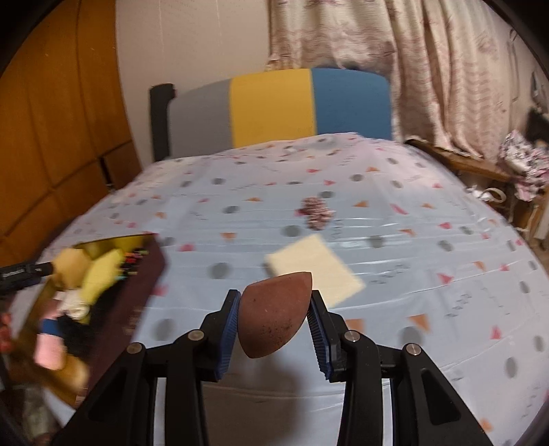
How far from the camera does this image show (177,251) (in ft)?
1.074

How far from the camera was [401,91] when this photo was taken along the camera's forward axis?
2.457ft

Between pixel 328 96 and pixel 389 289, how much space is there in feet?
2.865

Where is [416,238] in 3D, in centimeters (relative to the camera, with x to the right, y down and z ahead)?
(24.4, -0.3, 30.0)

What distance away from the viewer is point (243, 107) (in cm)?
82.7

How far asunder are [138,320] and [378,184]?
51.1 centimetres

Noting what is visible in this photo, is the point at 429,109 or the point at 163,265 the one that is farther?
the point at 429,109

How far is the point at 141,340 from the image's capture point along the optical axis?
7.81 inches

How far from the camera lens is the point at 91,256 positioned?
321mm

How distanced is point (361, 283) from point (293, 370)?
0.140m

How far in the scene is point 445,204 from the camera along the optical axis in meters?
0.361

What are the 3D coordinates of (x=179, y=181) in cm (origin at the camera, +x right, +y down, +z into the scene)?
(-28.6, -18.0, 58.4)

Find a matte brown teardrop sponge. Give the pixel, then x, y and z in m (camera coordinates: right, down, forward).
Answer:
[272,317], at (0.000, 0.037, 0.096)

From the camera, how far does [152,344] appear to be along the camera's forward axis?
0.196 metres

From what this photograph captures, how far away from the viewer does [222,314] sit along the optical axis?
0.094m

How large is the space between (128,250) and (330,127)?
0.884 m

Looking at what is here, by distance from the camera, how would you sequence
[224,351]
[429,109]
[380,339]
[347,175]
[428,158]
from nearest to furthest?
[224,351] < [380,339] < [347,175] < [428,158] < [429,109]

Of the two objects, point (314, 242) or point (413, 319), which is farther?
point (314, 242)
